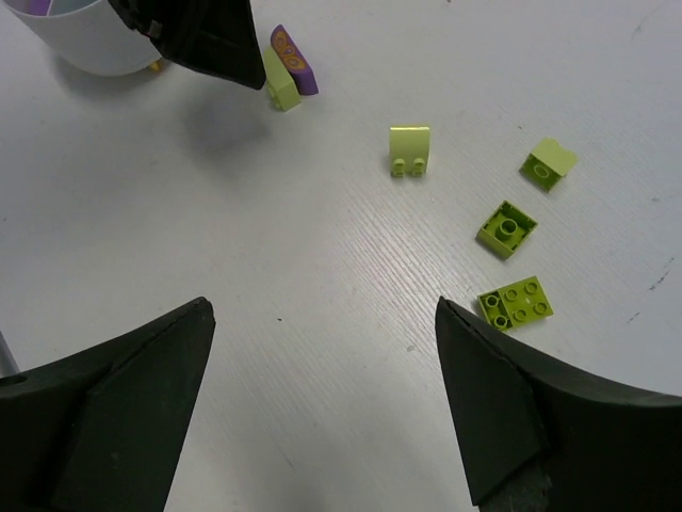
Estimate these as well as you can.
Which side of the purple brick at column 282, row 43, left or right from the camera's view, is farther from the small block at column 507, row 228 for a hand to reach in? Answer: left
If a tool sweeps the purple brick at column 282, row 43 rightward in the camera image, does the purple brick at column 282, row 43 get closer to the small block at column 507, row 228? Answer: yes
